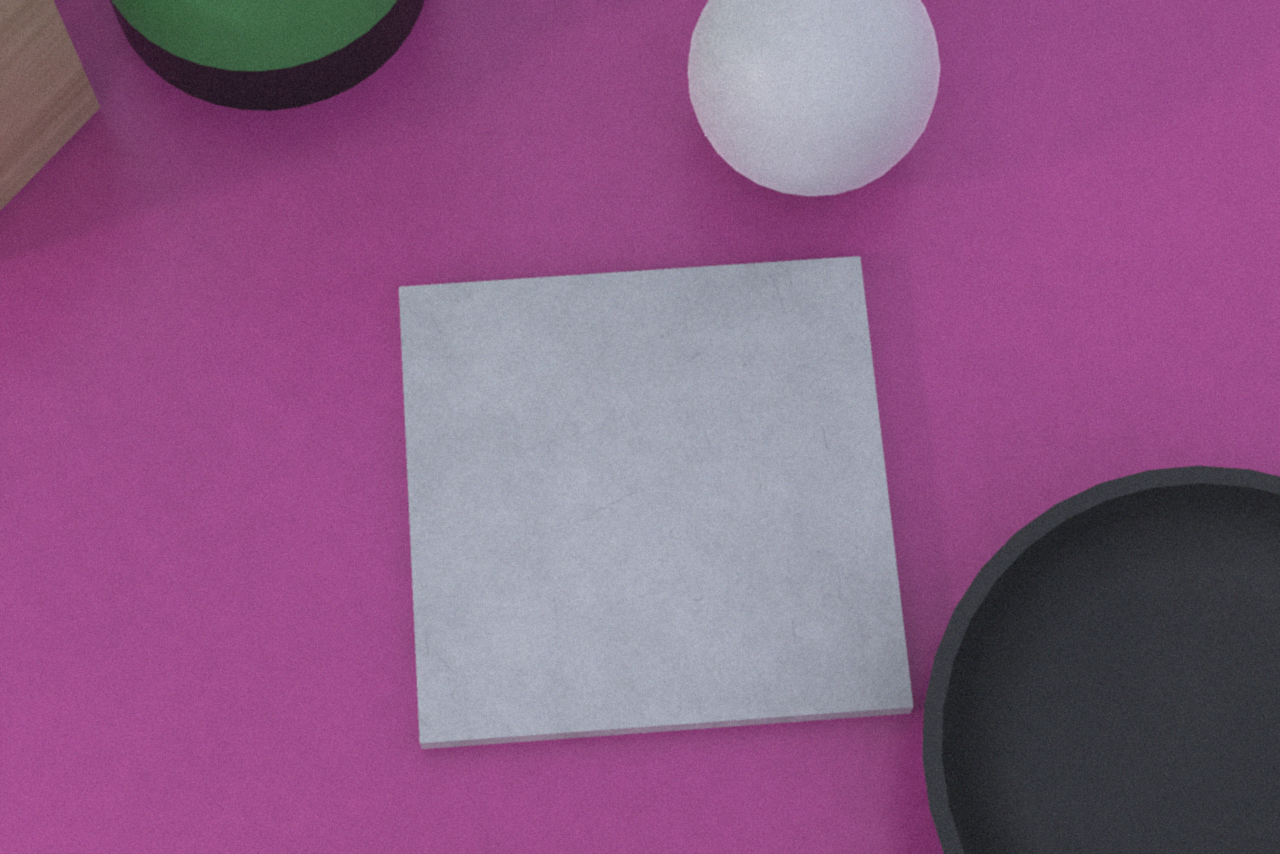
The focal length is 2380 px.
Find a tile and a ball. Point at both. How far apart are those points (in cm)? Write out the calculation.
Tile: pixel (648, 503), depth ≈ 39.6 cm
Ball: pixel (813, 88), depth ≈ 38.5 cm
Difference across the image ≈ 7.3 cm
Depth difference = 39.6 - 38.5 = 1.1 cm
Distance = √(difference across the image² + depth difference²) = √(7.3² + 1.1²) = 7.4 cm
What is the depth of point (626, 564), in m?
0.393
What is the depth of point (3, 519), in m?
0.399
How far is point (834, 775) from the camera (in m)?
0.386
